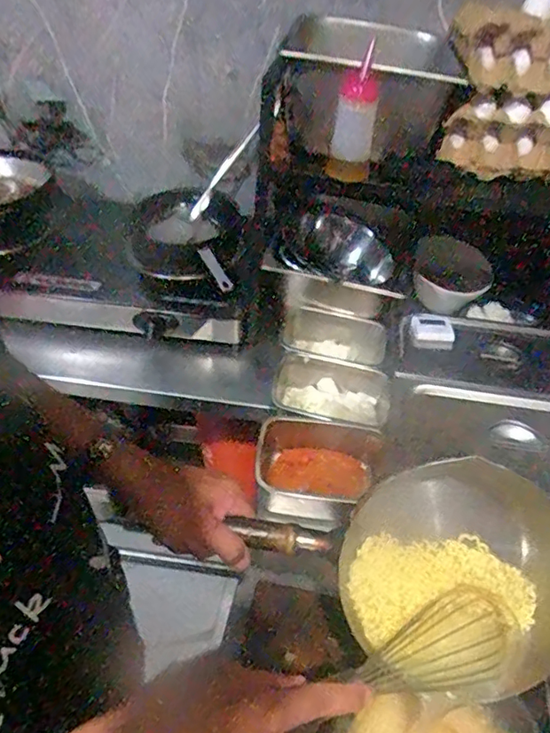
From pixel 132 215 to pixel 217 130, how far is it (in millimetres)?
252

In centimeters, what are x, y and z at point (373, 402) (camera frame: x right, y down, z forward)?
(16.2, 5.9, 88.4)

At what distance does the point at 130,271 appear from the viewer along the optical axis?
103.4 centimetres

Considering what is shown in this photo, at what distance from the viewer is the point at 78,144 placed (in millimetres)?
1211

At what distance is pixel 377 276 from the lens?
1.152 meters

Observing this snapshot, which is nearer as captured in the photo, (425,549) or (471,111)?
(425,549)

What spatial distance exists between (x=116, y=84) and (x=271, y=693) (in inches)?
46.02

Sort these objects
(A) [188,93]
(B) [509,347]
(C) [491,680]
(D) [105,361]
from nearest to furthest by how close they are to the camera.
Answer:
(C) [491,680], (B) [509,347], (D) [105,361], (A) [188,93]

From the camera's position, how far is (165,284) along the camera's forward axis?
1.014 metres

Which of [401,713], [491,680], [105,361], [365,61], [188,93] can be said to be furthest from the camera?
[188,93]

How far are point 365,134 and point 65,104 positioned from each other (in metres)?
0.745

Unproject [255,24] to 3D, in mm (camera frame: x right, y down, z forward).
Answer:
(-36, -642, 1012)

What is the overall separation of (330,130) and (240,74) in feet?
1.234

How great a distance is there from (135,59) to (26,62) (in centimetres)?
23.6

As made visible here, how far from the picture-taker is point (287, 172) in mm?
1073

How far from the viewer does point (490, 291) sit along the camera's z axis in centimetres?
105.4

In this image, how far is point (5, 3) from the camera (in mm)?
1066

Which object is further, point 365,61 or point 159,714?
point 365,61

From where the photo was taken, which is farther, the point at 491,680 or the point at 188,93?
the point at 188,93

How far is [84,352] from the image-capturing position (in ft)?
3.300

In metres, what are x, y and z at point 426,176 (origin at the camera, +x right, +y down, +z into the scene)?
(0.266, -0.334, 0.947)

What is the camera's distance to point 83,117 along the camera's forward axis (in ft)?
3.852

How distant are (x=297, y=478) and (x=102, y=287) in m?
0.523
